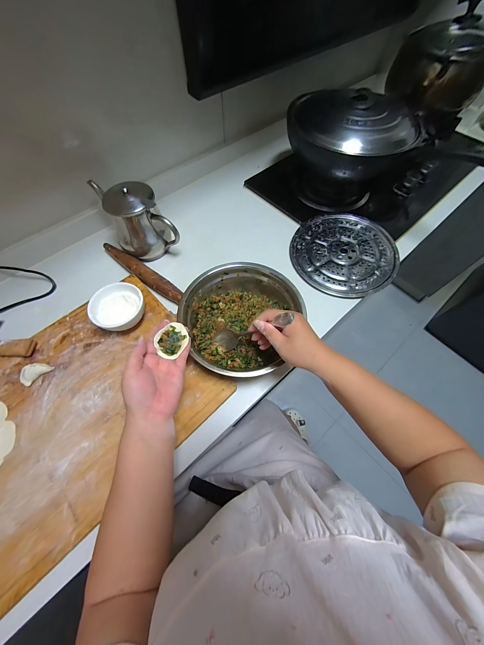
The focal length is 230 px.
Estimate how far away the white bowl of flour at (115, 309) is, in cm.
45.6
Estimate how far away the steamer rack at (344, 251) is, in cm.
57.9
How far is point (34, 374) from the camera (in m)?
0.405
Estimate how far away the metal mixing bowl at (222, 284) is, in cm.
45.7
